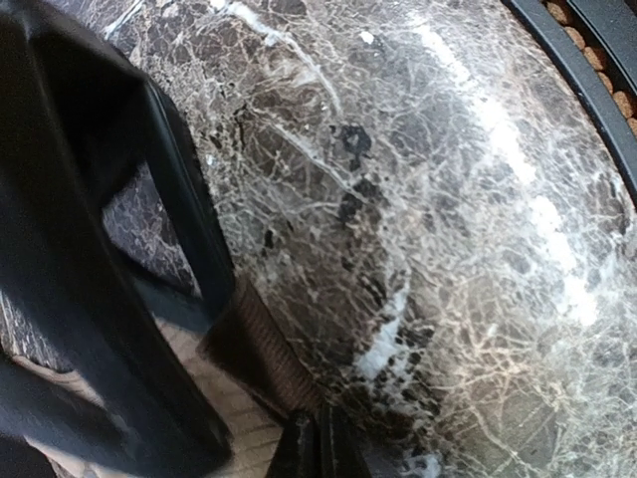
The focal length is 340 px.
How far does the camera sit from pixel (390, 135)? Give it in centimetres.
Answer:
~8.6 centimetres
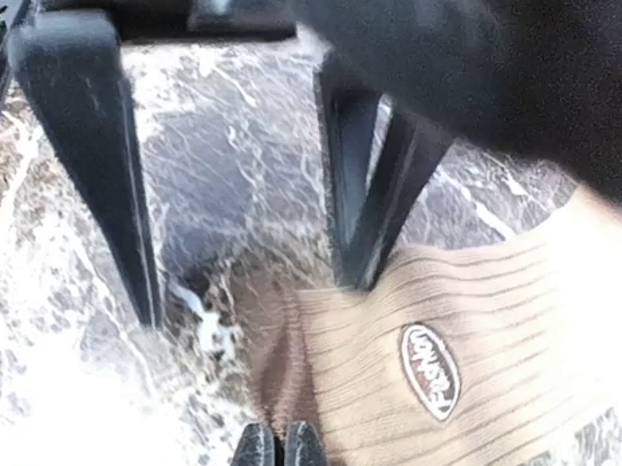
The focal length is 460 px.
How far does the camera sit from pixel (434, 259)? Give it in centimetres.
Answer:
~15.5 centimetres
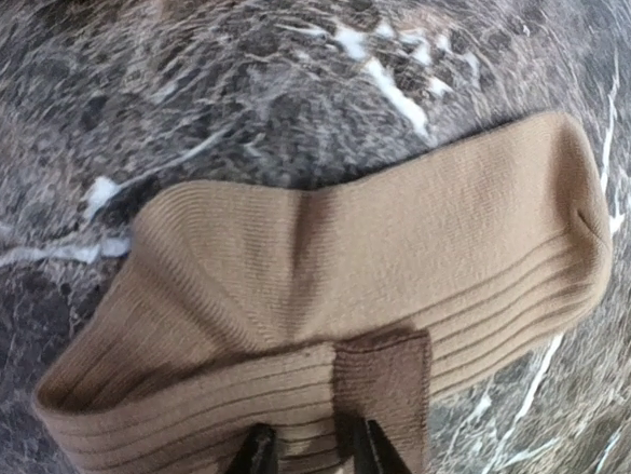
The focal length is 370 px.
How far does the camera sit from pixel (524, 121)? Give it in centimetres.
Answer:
~10.5 centimetres
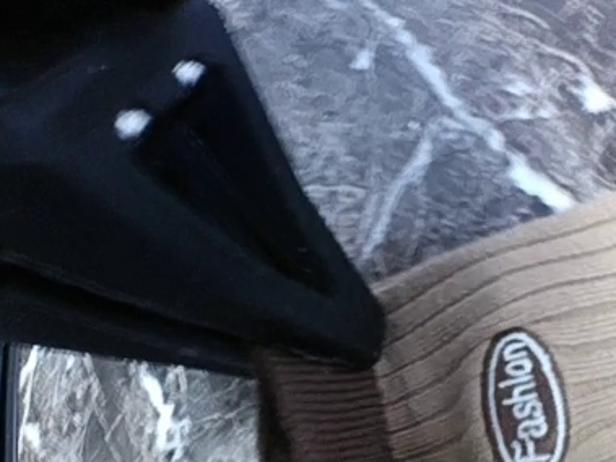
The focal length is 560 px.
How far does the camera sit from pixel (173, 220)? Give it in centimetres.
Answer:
~7.4 centimetres
